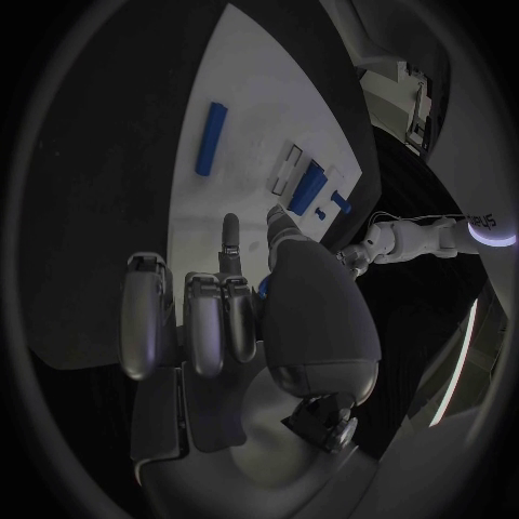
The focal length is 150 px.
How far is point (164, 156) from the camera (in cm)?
10.2
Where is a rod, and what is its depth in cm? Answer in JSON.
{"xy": [209, 137], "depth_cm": 10.0}
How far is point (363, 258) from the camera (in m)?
0.457
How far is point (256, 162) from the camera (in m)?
0.155
